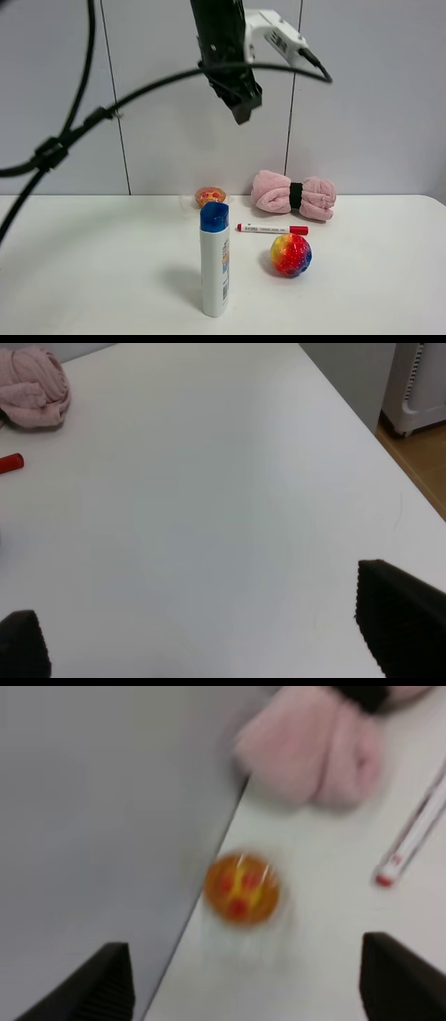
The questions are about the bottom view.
**Question:** How far off are the gripper fingertips from the blurred pen at pixel <415, 833>? (in cm) A rough figure will do.
**Answer:** 25 cm

